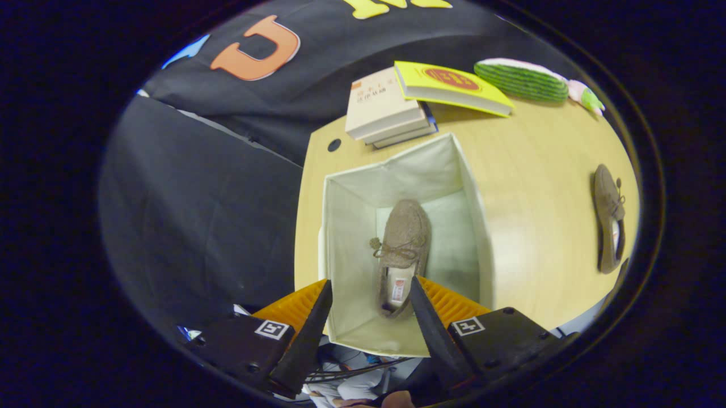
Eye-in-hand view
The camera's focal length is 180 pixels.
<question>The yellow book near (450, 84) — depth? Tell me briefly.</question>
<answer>The range from the camera to the yellow book near (450, 84) is 26.4cm.</answer>
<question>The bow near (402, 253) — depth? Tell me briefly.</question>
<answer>The range from the camera to the bow near (402, 253) is 29.1cm.</answer>
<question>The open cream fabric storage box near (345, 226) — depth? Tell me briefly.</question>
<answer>The range from the camera to the open cream fabric storage box near (345, 226) is 27.5cm.</answer>
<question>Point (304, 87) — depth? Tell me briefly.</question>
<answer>The range from the camera to point (304, 87) is 48.0cm.</answer>
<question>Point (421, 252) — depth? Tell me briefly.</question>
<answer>The range from the camera to point (421, 252) is 28.2cm.</answer>
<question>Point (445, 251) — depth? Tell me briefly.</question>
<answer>The range from the camera to point (445, 251) is 28.7cm.</answer>
